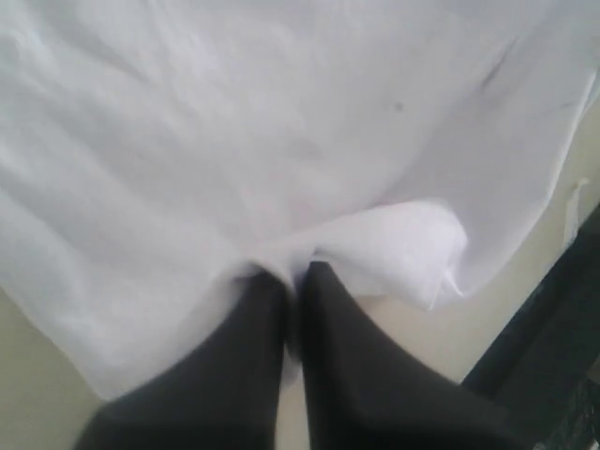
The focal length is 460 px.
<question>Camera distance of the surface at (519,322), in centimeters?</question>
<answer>38.0cm.</answer>
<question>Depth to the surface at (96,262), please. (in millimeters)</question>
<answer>175mm.</answer>
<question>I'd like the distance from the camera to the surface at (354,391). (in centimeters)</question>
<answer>6.8cm.</answer>
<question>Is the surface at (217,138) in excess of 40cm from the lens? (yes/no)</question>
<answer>No.</answer>
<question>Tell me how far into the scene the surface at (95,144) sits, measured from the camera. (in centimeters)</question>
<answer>16.8cm.</answer>
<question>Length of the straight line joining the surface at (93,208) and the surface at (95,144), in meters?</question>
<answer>0.023m.</answer>
